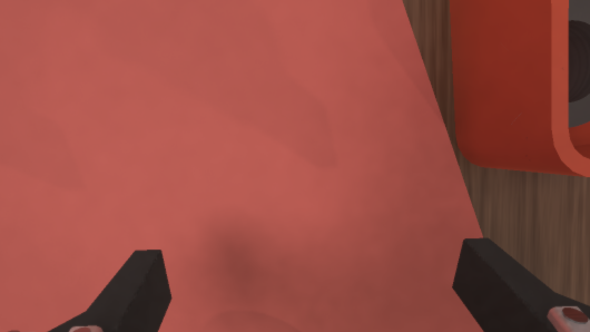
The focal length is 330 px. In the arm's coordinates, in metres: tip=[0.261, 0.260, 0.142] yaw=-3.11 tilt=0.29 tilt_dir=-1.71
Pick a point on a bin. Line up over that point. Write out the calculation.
Bin: at (532, 48)
Spot straight below the gripper: (299, 234)
Error right in the image: about 0.073 m
Error up in the image: about 0.071 m
Image right, in the arm's axes = (cos(yaw), sin(yaw)) = (cos(-3.11), sin(-3.11)) = (-1.000, -0.032)
Image up, in the arm's axes = (-sin(yaw), cos(yaw)) = (0.032, -1.000)
Move = error right * image right + error up * image up = 0.073 * (-1.000, -0.032) + 0.071 * (0.032, -1.000) = (-0.071, -0.073) m
Goal = tip + move = (0.261, 0.260) + (-0.071, -0.073) = (0.190, 0.187) m
Length of the move = sqrt((-0.071)^2 + (-0.073)^2) = 0.102 m
Already lined up (within 0.02 m)? 0.102 >= 0.02, so no
